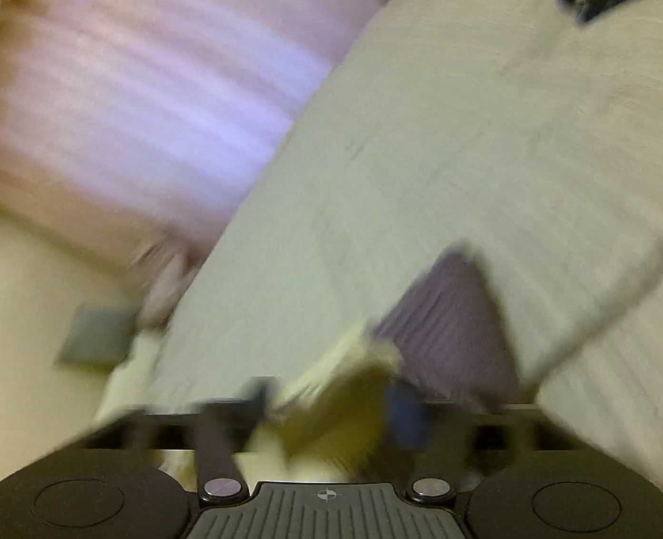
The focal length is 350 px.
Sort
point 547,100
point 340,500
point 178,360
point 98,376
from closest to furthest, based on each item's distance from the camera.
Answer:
point 340,500
point 547,100
point 178,360
point 98,376

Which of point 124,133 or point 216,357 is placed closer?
point 216,357

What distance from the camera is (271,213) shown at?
967 mm

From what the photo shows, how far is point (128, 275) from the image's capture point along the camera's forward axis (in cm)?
200.0

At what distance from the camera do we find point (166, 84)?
151.3 centimetres

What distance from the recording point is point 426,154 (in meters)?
0.453

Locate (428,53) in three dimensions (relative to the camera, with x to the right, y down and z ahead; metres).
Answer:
(0.191, -0.436, 0.601)

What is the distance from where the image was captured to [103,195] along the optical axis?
5.761 feet

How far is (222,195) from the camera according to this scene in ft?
6.264

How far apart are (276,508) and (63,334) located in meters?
1.959

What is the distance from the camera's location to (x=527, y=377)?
20.1 cm

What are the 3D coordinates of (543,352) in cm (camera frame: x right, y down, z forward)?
(13.9, 5.1, 19.9)

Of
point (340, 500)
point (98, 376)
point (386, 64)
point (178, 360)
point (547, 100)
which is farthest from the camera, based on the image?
point (98, 376)

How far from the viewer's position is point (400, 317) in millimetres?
321

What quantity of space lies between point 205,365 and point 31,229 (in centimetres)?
190.1

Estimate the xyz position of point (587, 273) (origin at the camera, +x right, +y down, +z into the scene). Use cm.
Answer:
(17.1, -0.2, 19.4)

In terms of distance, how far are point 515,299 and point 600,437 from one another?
0.398 ft

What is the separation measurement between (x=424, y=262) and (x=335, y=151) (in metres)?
0.495

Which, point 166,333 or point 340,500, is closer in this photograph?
point 340,500

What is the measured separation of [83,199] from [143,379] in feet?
3.879

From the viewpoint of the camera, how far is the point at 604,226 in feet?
0.638

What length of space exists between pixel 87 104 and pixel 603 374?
2.189 m

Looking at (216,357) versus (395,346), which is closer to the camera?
(395,346)
